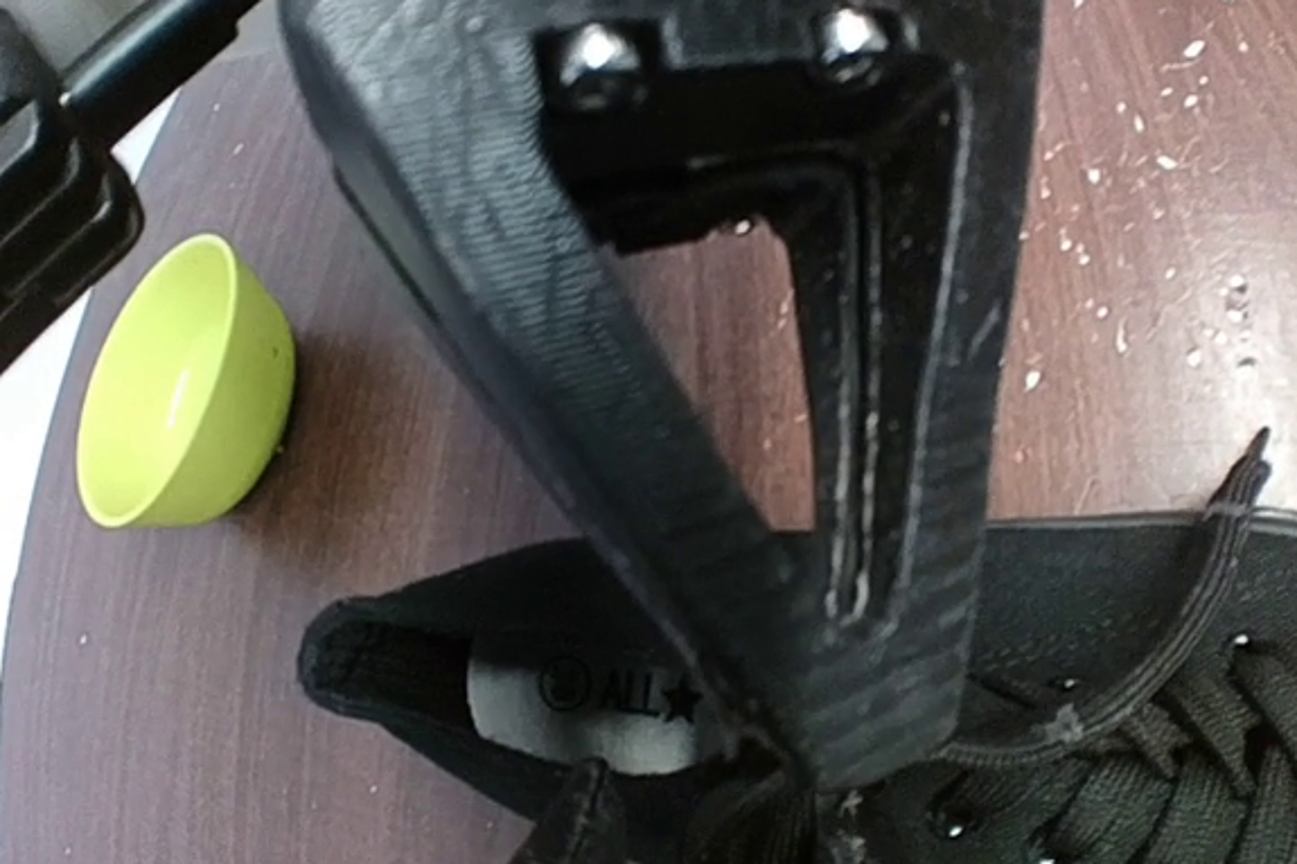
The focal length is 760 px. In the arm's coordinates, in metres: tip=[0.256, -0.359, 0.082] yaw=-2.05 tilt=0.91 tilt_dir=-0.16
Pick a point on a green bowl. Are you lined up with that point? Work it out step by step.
Green bowl: at (226, 380)
Spot straight below the gripper: (719, 793)
Error right in the picture ≈ -0.174 m
Error up in the picture ≈ 0.100 m
Picture right, in the arm's axes = (cos(yaw), sin(yaw)) = (cos(-2.05), sin(-2.05)) = (-0.461, -0.887)
Picture up, in the arm's axes = (-sin(yaw), cos(yaw)) = (0.887, -0.461)
Move = error right × picture right + error up × picture up = -0.174 × (-0.461, -0.887) + 0.100 × (0.887, -0.461) = (0.169, 0.108) m
Goal = tip + move = (0.256, -0.359) + (0.169, 0.108) = (0.425, -0.251) m
Length of the move = √(0.169² + 0.108²) = 0.201 m
Lined up (within 0.02 m)? 0.201 ≥ 0.02, so no
